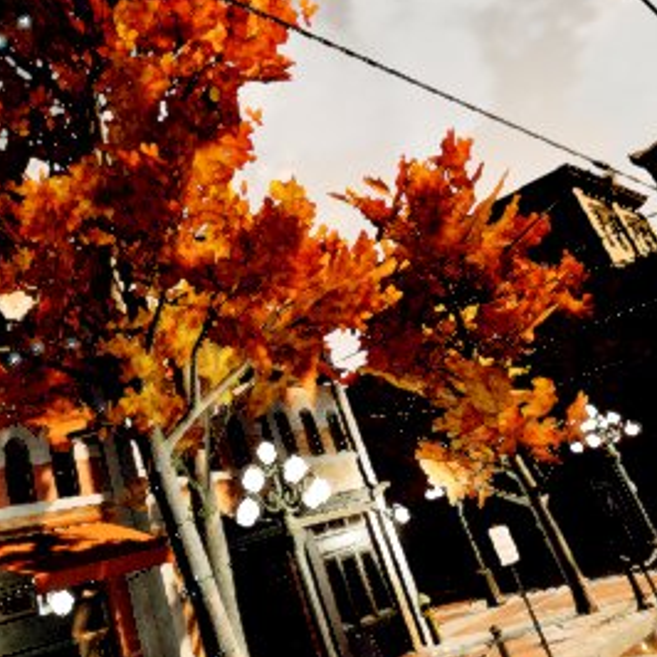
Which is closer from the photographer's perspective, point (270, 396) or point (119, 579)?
point (270, 396)

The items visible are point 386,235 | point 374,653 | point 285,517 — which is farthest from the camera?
point 386,235

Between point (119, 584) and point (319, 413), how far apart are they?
714cm

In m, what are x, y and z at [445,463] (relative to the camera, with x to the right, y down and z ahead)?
(2.37, 2.83, 19.86)

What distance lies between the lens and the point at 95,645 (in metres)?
13.9

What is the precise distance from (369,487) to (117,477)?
7.05 meters

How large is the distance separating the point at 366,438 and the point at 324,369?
32.2 meters

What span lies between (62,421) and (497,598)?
52.4ft

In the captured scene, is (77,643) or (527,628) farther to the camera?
(527,628)

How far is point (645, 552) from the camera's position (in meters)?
29.5

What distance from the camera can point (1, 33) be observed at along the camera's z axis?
884 centimetres

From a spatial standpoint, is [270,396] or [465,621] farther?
[465,621]

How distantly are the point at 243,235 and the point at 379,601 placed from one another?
12918mm

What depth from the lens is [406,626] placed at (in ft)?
64.7

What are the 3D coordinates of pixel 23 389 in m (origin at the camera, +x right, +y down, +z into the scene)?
(-4.45, 0.89, 11.19)

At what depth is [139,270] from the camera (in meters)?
9.18

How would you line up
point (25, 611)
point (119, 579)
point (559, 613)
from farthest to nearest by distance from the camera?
1. point (559, 613)
2. point (119, 579)
3. point (25, 611)

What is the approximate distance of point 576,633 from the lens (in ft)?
55.0

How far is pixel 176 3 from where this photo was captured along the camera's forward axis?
8.69 m

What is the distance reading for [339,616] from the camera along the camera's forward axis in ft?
59.1

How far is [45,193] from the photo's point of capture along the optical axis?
28.4 feet

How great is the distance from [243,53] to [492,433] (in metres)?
10.9

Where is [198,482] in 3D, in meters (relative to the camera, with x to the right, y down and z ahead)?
(-1.79, 1.96, 10.81)
